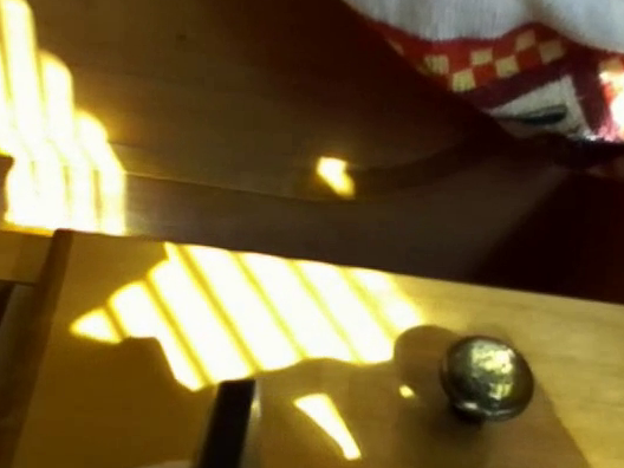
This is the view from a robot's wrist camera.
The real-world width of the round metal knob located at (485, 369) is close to 2.2 cm.
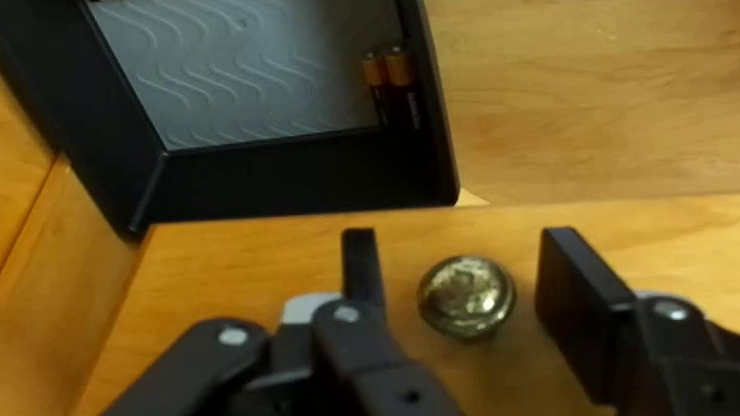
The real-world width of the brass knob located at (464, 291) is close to 2.1 cm.
